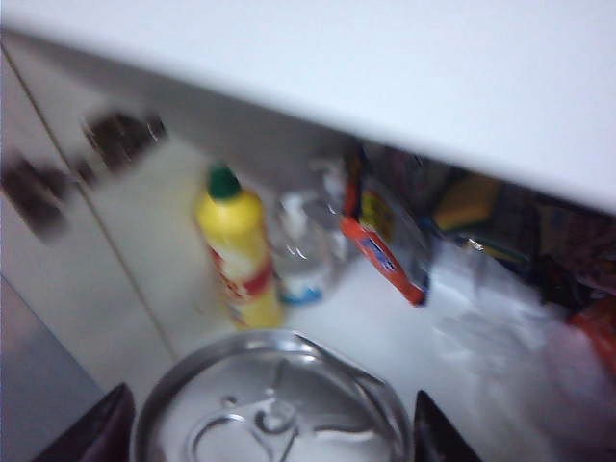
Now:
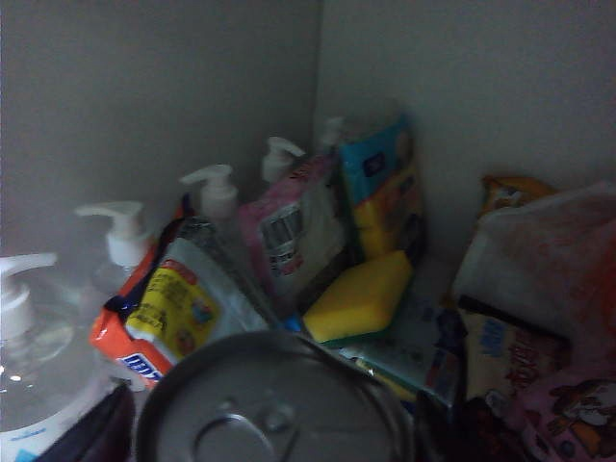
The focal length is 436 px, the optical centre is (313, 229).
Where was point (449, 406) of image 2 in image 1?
[528, 260]
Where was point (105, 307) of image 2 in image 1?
[344, 215]
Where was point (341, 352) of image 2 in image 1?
[459, 235]
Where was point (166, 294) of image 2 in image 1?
[372, 206]
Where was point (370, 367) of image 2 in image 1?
[478, 241]
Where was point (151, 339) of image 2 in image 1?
[374, 230]
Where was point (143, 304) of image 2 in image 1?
[363, 213]
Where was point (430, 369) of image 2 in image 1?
[517, 240]
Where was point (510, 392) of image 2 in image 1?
[567, 250]
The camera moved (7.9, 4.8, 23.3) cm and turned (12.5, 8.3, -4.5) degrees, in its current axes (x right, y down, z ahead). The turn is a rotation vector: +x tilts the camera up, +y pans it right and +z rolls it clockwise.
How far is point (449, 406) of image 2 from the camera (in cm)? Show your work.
Match in image 1: (528, 260)
Lens distortion: small
Without the rotation = (528, 260) rotated by (-12.5, -8.3, 4.5) degrees = (455, 368)
Disparity in y = 368 − 406 = -38 px
Pixels from centre = 368 − 229 = 139 px
Depth = (focal length × move down − pixels from centre × move ahead) ÷ disparity = (436 × 4.8 − 139 × 23.3) ÷ (-38) = (2092.8 − 3238.7) ÷ (-38) = -1145.9 ÷ (-38) = 30.2 cm
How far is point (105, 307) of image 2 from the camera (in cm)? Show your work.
Match in image 1: (344, 215)
Lens distortion: small
Without the rotation = (344, 215) rotated by (-12.5, -8.3, 4.5) degrees = (278, 311)
Disparity in x = 278 − 105 = 173 px
Pixels from centre = 278 − 313 = -35 px
Depth = (focal length × move right − pixels from centre × move ahead) ÷ disparity = (436 × 7.9 − (-35) × 23.3) ÷ 173 = (3444.4 − (-815.5)) ÷ 173 = 4259.9 ÷ 173 = 24.6 cm
